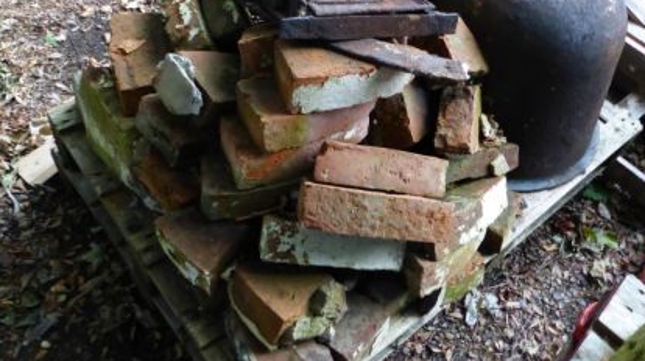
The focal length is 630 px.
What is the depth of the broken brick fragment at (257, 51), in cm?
198.1
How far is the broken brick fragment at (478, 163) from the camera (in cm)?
227.7
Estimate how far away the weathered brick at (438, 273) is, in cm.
215.8
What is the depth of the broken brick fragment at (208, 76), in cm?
208.0
